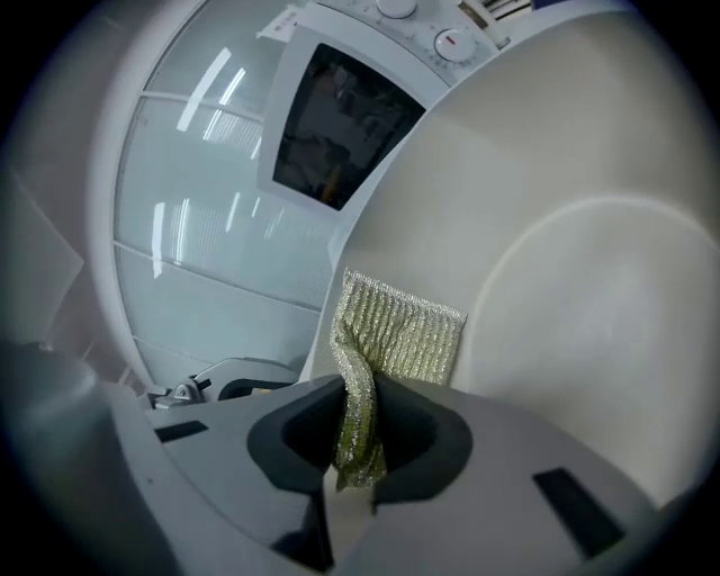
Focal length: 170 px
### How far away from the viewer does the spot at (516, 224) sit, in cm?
around 8.6 cm

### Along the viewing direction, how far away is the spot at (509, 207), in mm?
around 88 mm

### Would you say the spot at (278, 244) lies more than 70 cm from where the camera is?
yes

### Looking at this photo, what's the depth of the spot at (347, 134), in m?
around 0.207 m

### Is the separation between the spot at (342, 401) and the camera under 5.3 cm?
no

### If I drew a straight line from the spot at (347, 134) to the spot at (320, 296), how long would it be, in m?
around 1.251 m

